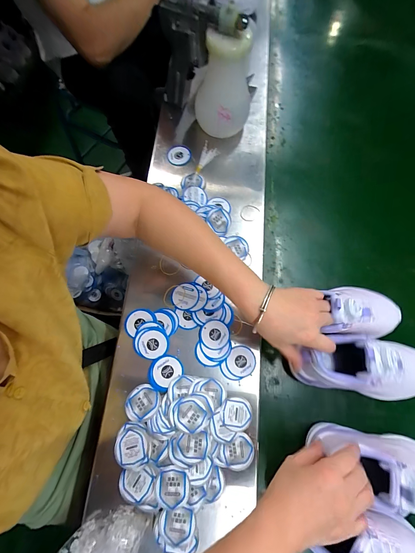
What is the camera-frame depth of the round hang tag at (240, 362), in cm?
40.9
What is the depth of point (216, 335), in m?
0.417
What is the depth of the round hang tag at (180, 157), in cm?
52.8
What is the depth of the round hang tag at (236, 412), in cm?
38.7
